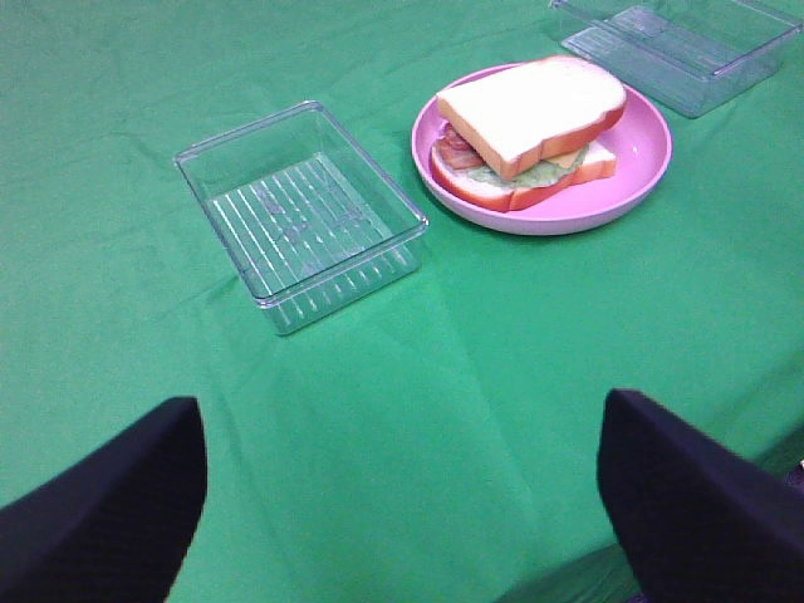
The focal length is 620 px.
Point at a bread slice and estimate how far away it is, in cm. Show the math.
Position in the image: (532, 112)
Edges: (466, 139), (611, 74)
Apparent size = sqrt((611 - 466)^2 + (139 - 74)^2) = 159 px
Real size: about 13.6 cm
Depth = focal length * real size / apparent size = 620 * 13.6 / 159 = 53.0 cm
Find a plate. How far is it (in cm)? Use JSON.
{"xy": [641, 141], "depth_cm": 52.8}
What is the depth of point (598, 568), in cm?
34.6
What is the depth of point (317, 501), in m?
0.360
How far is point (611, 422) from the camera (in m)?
0.115
